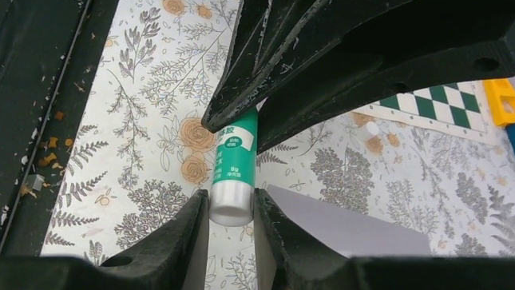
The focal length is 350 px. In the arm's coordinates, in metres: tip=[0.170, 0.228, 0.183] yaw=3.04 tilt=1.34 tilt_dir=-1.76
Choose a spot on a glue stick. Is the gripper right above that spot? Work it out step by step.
Glue stick: at (237, 137)
Going straight down, the gripper lands at: (230, 197)
Error right in the picture ≈ 0.002 m
Error up in the picture ≈ 0.027 m
Picture right, in the arm's axes = (cos(yaw), sin(yaw)) = (cos(3.04), sin(3.04)) = (-0.995, 0.101)
Picture up, in the arm's axes = (-sin(yaw), cos(yaw)) = (-0.101, -0.995)
Move = error right · picture right + error up · picture up = 0.002 · (-0.995, 0.101) + 0.027 · (-0.101, -0.995) = (-0.005, -0.027) m
Goal = tip + move = (0.170, 0.228) + (-0.005, -0.027) = (0.165, 0.201) m
Distance to move = √((-0.005)² + (-0.027)²) = 0.027 m
Lined up (within 0.02 m)? 0.027 ≥ 0.02, so no
